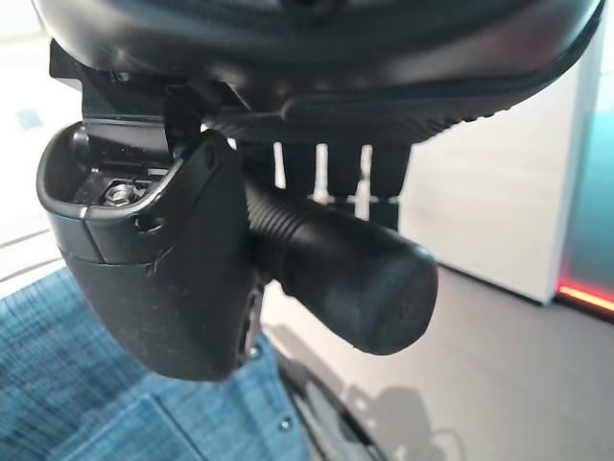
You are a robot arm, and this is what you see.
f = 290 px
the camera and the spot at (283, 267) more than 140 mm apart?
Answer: Nope
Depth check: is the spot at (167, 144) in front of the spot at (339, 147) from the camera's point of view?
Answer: Yep
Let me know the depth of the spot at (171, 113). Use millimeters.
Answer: 56
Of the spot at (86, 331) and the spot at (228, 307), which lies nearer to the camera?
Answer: spot at (228, 307)
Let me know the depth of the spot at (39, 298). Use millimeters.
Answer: 135
